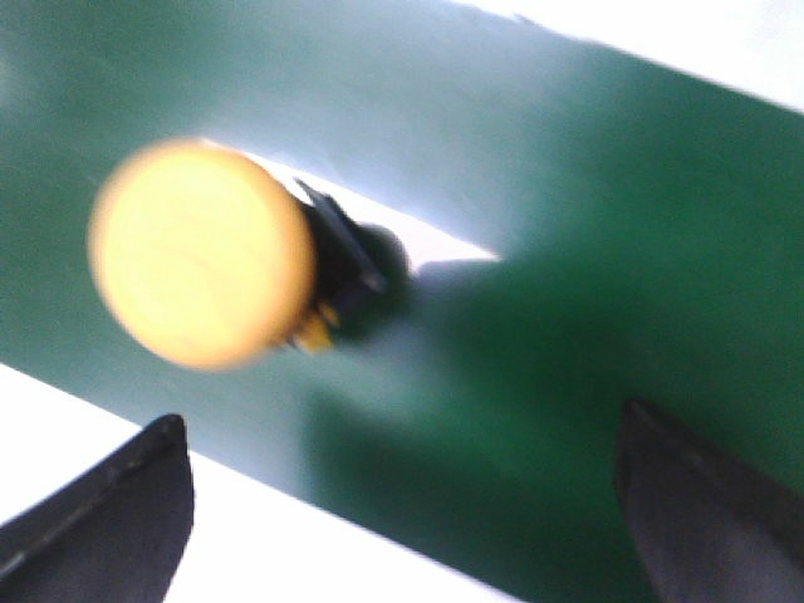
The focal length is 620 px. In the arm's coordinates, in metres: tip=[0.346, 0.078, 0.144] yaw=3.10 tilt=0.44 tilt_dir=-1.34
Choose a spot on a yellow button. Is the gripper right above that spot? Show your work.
Yellow button: pixel (202, 256)
Where the gripper would land: (438, 412)
Offset right in the picture: about -0.034 m
Offset up in the picture: about 0.038 m
Picture right, in the arm's axes = (cos(yaw), sin(yaw)) = (cos(3.10), sin(3.10)) = (-0.999, 0.042)
Picture up, in the arm's axes = (-sin(yaw), cos(yaw)) = (-0.042, -0.999)
Move = offset right * picture right + offset up * picture up = -0.034 * (-0.999, 0.042) + 0.038 * (-0.042, -0.999) = (0.032, -0.039) m
Goal = tip + move = (0.346, 0.078) + (0.032, -0.039) = (0.378, 0.039) m
Distance to move = sqrt(0.032^2 + (-0.039)^2) = 0.050 m
Lined up (within 0.02 m)? 0.050 >= 0.02, so no
